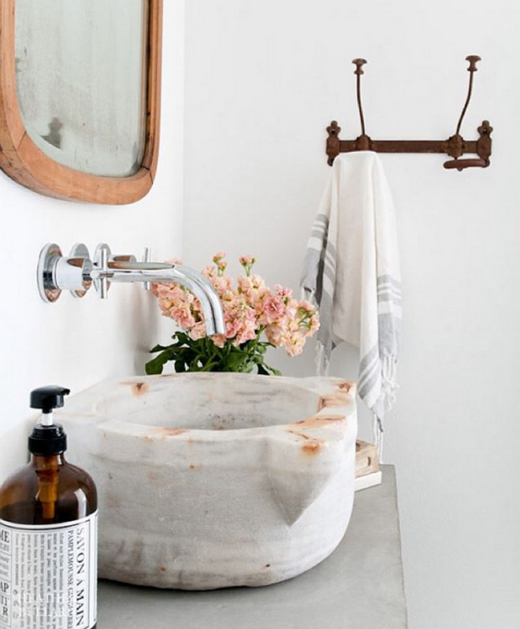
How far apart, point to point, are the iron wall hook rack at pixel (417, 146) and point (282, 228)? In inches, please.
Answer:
That's roughly 12.3 inches.
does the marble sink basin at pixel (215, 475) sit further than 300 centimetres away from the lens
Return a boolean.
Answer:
False
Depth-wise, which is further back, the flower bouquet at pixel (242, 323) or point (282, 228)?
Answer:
Point (282, 228) is farther.
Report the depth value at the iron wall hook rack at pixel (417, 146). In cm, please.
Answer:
241.7 centimetres.
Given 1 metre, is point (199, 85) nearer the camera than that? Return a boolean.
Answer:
False
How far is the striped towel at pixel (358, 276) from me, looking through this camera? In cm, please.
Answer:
Depth: 235.7 centimetres.
